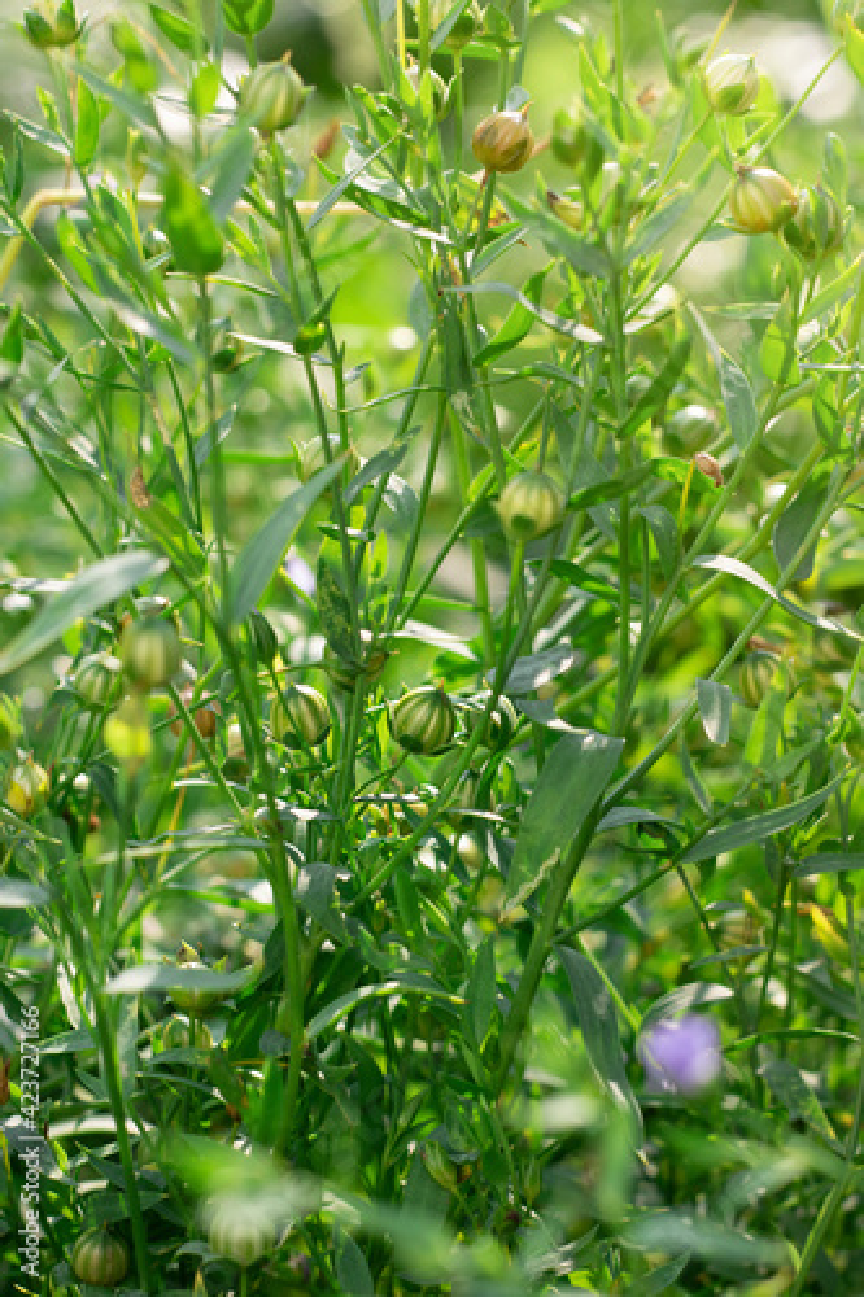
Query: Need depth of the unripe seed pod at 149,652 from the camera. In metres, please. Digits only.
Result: 0.229
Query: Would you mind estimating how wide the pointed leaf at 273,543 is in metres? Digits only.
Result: 0.004
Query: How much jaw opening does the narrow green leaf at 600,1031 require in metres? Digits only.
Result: 0.005
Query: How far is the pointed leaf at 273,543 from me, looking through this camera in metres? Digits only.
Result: 0.227
